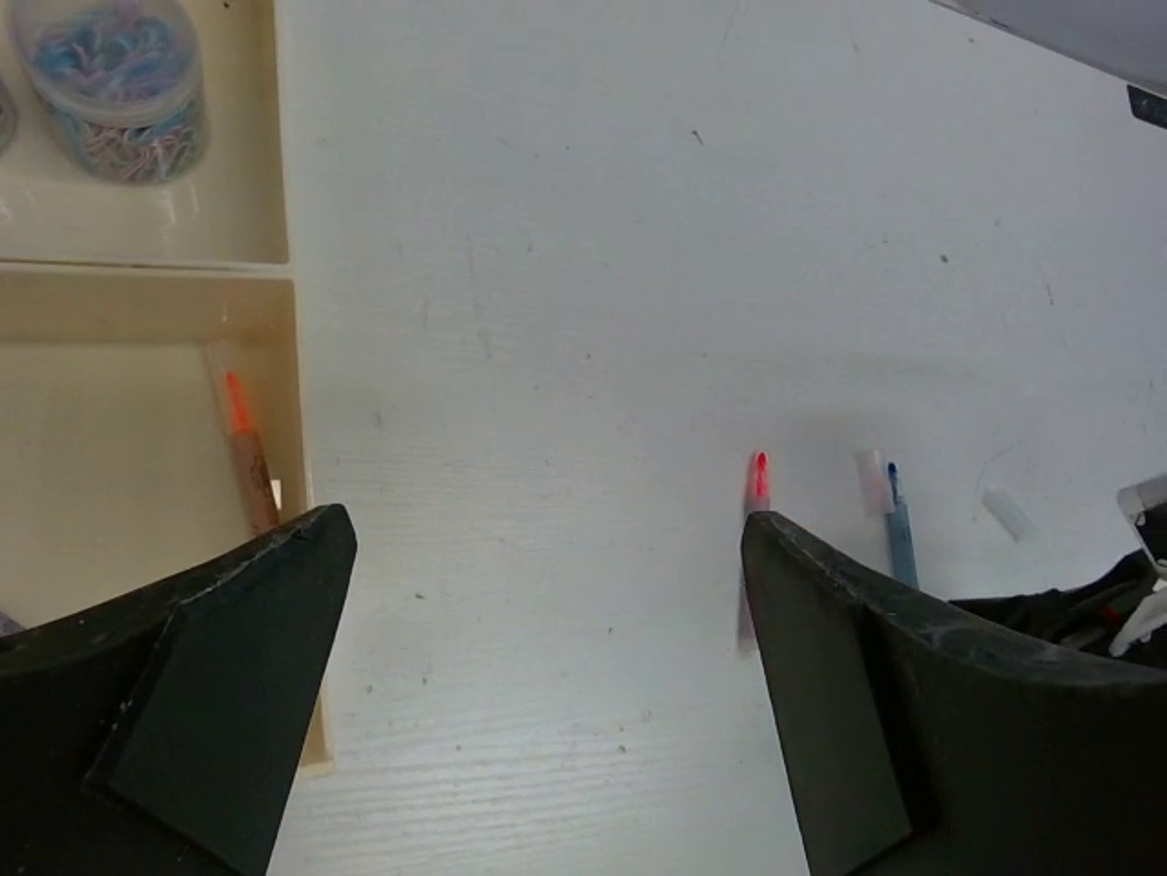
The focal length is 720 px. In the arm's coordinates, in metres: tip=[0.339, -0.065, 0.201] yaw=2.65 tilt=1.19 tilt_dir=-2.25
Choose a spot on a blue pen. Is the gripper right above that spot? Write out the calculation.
Blue pen: at (898, 521)
Where the gripper would land: (384, 582)
Error right in the image ≈ 0.296 m
Error up in the image ≈ 0.046 m
Image right, in the arm's axes = (cos(yaw), sin(yaw)) = (cos(2.65), sin(2.65)) = (-0.882, 0.472)
Image up, in the arm's axes = (-sin(yaw), cos(yaw)) = (-0.472, -0.882)
Move = error right × image right + error up × image up = 0.296 × (-0.882, 0.472) + 0.046 × (-0.472, -0.882) = (-0.283, 0.099) m
New position = tip + move = (0.339, -0.065) + (-0.283, 0.099) = (0.056, 0.034) m
Length of the move = √((-0.283)² + 0.099²) = 0.300 m
Lined up (within 0.02 m)? 0.300 ≥ 0.02, so no
